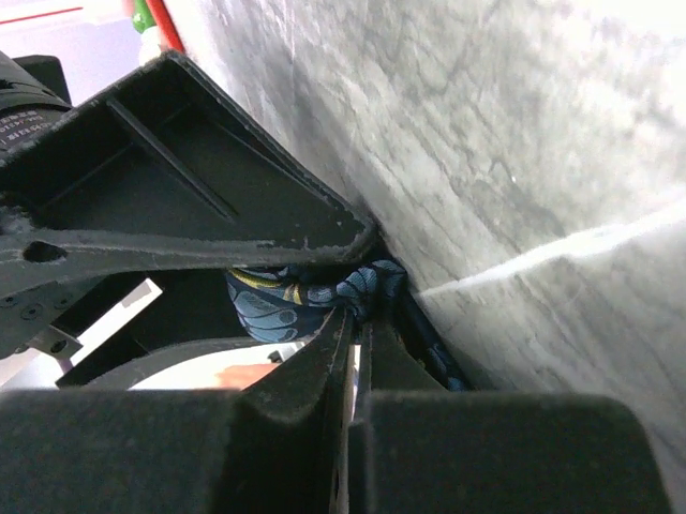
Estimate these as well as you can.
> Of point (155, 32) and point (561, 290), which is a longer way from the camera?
point (155, 32)
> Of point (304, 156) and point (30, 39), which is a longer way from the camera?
point (30, 39)
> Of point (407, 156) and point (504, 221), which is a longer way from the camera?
point (407, 156)
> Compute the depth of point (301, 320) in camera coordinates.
about 14.6 centimeters
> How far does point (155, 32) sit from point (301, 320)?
about 54.9 centimeters
